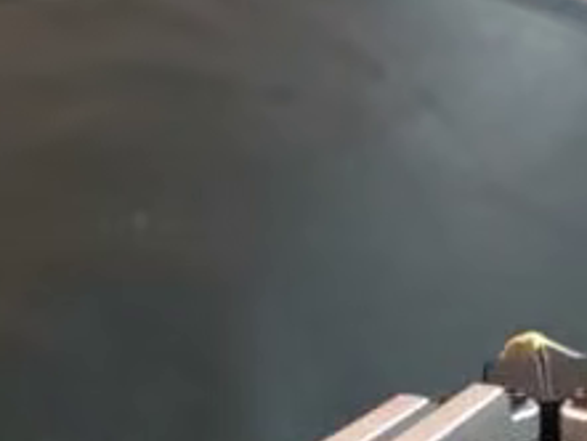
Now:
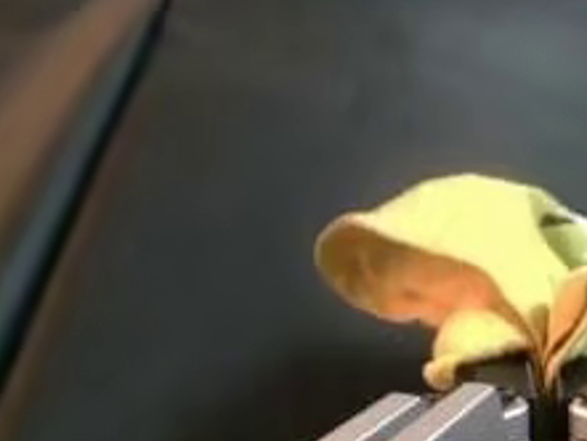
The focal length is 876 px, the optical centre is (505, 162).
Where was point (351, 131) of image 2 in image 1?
[3, 23]
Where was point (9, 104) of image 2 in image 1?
out of view
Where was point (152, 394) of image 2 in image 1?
out of view
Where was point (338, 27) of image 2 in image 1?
out of view
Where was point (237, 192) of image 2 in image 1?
out of view
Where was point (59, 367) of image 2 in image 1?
out of view
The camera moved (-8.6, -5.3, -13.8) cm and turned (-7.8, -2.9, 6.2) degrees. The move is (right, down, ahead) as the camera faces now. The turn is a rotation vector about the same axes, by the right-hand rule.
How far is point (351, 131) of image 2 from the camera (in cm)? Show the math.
Match in image 1: (3, 23)
Lens distortion: small
With the camera's turn undone = (3, 23) rotated by (7.8, 2.9, -6.2) degrees = (30, -43)
Shift in x = 30 - 351 = -321 px
Pixels from centre = 30 - 505 = -475 px
Depth = (focal length × move right - pixels from centre × move ahead) / shift = (876 × (-8.6) - (-475) × (-13.8)) / (-321) = (-7533.6 - 6555) / (-321) = -14088.6 / (-321) = 43.9 cm
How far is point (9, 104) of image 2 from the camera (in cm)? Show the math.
Match in image 1: out of view, so can't triangulate
Depth by eye ≈ 39.2 cm
